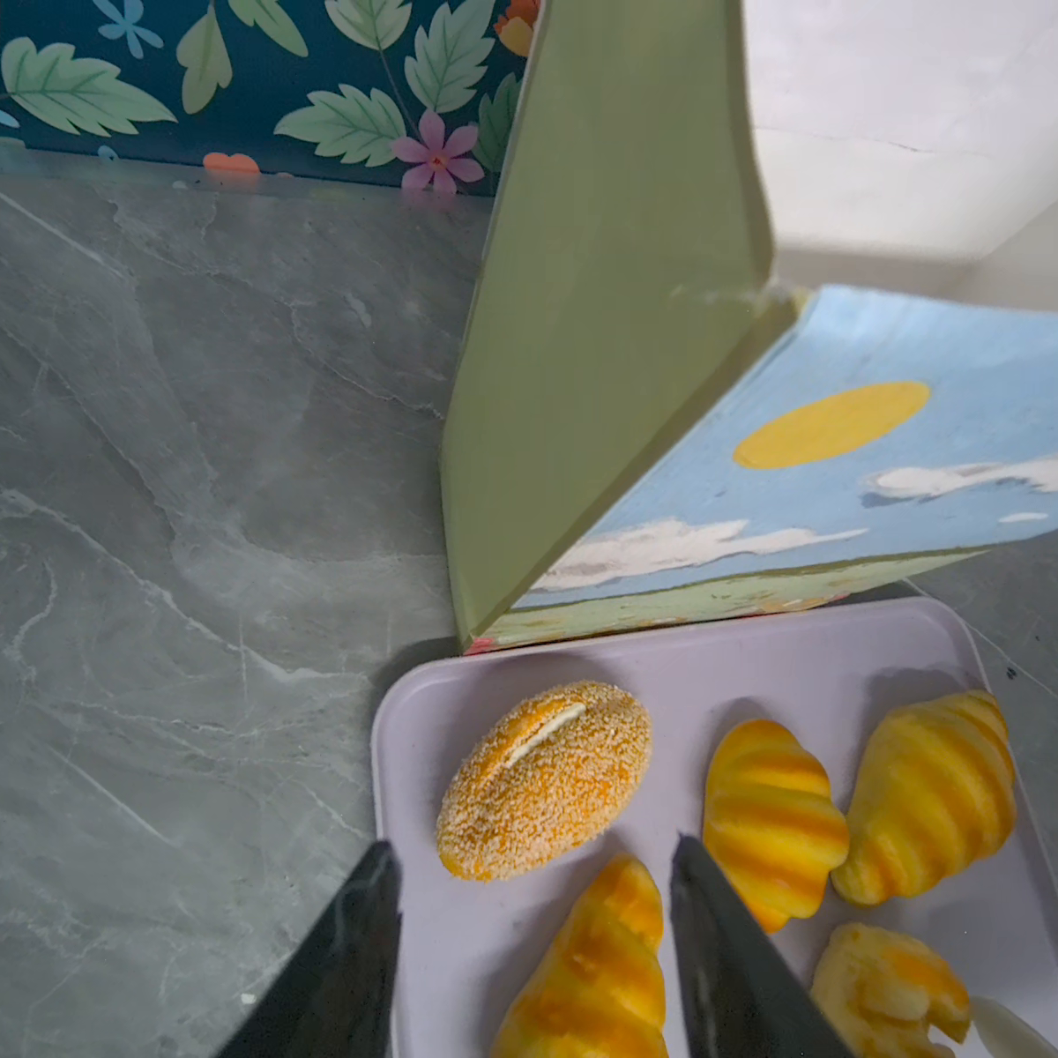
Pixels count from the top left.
will need to grip the seeded bun at (x=547, y=780), how wide is it
A) 1.2 inches B) 2.4 inches
=> B
What is the Euclidean distance between the seeded bun at (x=547, y=780) and the croissant at (x=777, y=835)?
A) 9.2 inches B) 2.4 inches C) 1.2 inches D) 4.7 inches
=> D
hey which is further back, the croissant at (x=777, y=835) or the lilac tray at (x=817, y=670)
A) the lilac tray B) the croissant
=> A
